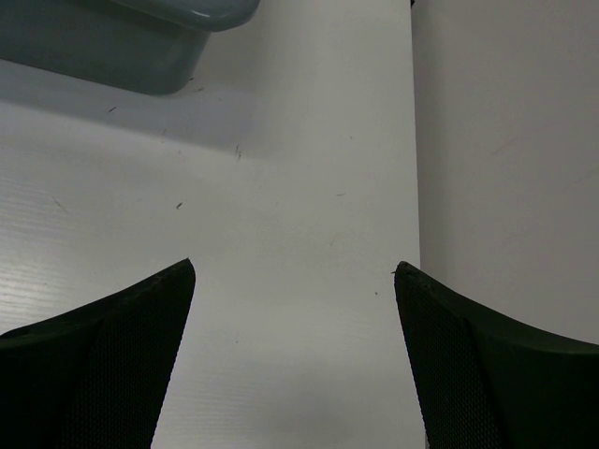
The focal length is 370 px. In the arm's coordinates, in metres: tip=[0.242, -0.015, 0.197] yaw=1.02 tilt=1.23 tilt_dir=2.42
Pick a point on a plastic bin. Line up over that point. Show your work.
Plastic bin: pixel (142, 46)
Going straight down, the gripper lands at: (209, 307)
Error right in the image: about -0.079 m
Error up in the image: about 0.180 m
Image right, in the arm's axes = (cos(yaw), sin(yaw)) = (cos(1.02), sin(1.02)) = (0.523, 0.852)
Image up, in the arm's axes = (-sin(yaw), cos(yaw)) = (-0.852, 0.523)
Move = error right * image right + error up * image up = -0.079 * (0.523, 0.852) + 0.180 * (-0.852, 0.523) = (-0.195, 0.027) m
New position = tip + move = (0.242, -0.015) + (-0.195, 0.027) = (0.047, 0.012) m
Distance to move = sqrt((-0.195)^2 + 0.027^2) = 0.197 m
Lined up already (within 0.02 m)? 0.197 >= 0.02, so no
